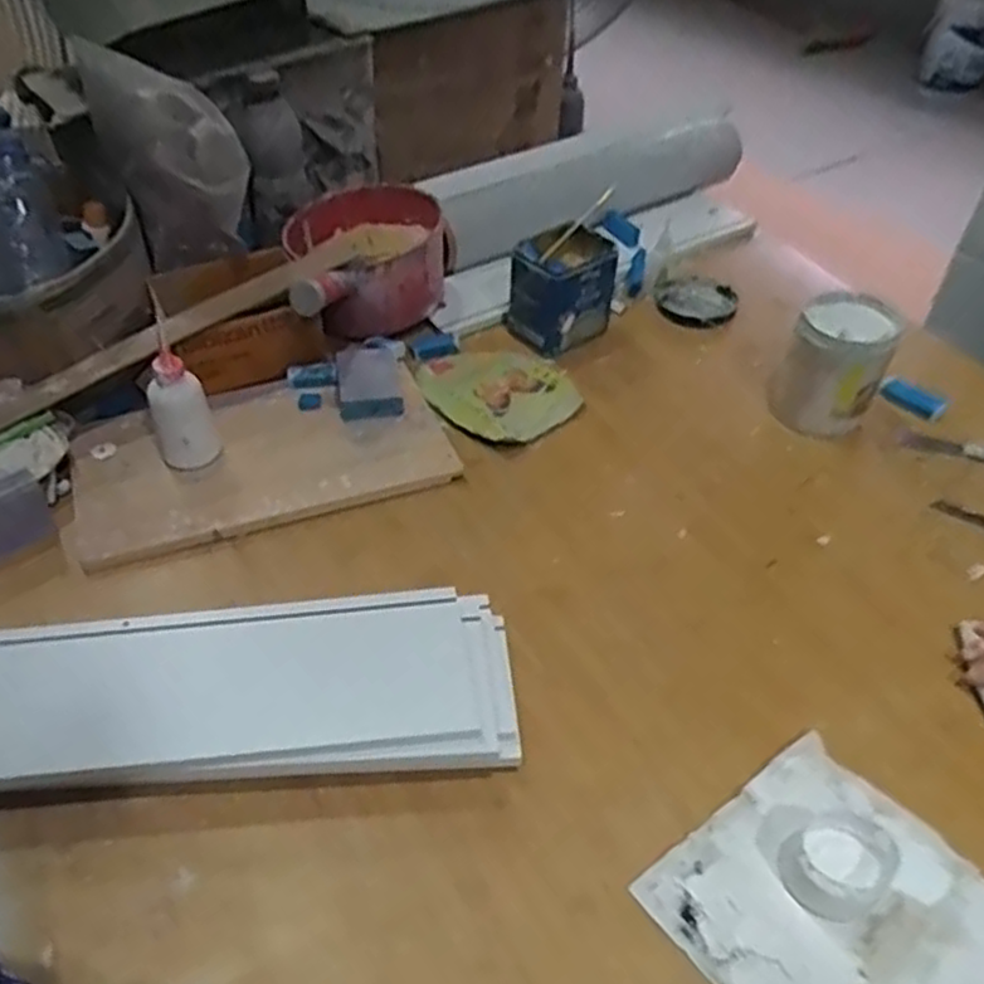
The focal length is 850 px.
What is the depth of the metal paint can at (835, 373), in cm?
91.2
